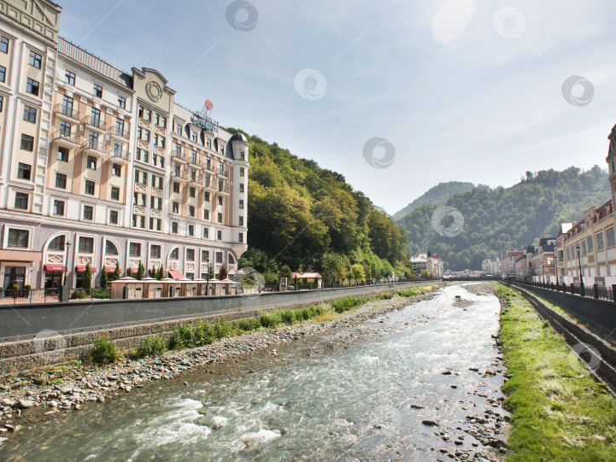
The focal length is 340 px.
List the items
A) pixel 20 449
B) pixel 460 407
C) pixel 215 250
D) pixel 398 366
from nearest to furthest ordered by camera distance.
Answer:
pixel 20 449
pixel 460 407
pixel 398 366
pixel 215 250

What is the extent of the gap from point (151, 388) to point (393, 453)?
1145 cm

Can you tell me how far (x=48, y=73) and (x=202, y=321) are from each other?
25.4m

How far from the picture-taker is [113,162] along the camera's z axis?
114ft

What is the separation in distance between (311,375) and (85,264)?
2542 centimetres

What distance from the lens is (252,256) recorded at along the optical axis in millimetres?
53794

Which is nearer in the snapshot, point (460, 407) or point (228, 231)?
point (460, 407)

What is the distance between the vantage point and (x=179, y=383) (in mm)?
16624

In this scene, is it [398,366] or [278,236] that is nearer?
[398,366]

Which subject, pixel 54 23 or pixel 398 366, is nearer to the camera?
pixel 398 366

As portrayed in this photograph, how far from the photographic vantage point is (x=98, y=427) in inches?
461

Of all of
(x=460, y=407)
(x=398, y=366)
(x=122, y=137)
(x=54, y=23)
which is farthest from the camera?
(x=122, y=137)

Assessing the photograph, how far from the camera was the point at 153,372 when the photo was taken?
17597 mm

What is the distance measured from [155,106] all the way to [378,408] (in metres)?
39.6

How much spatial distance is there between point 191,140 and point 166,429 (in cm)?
3978

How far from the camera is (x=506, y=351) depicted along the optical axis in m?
21.5

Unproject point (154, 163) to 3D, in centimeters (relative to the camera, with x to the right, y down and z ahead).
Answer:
(-1824, -798, 3926)

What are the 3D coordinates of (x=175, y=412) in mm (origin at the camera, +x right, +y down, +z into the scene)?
(-5222, 7152, 13076)

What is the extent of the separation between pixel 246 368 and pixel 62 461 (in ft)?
34.2

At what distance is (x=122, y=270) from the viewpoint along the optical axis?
1356 inches

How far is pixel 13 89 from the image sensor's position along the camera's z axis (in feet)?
85.8

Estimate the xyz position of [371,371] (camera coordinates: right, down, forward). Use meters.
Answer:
(3.43, 7.71, 18.55)

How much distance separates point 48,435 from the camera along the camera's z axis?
35.9 feet
